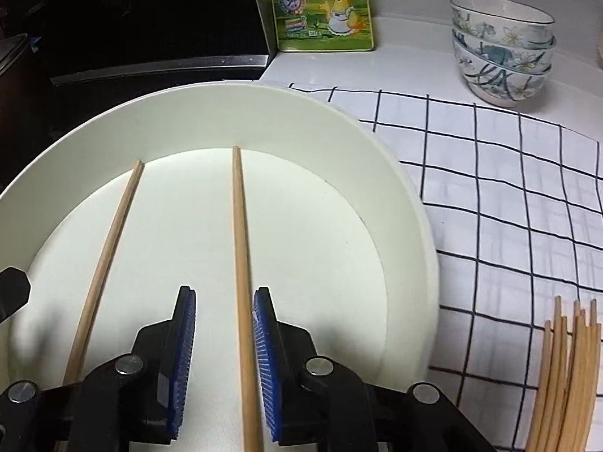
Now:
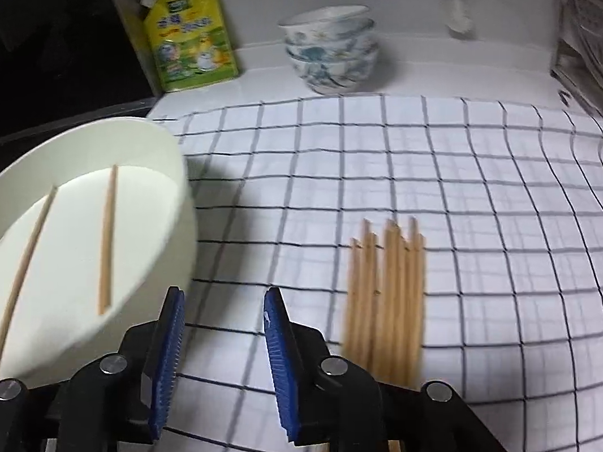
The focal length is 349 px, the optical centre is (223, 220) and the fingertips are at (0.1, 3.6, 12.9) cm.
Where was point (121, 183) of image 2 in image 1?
[251, 177]
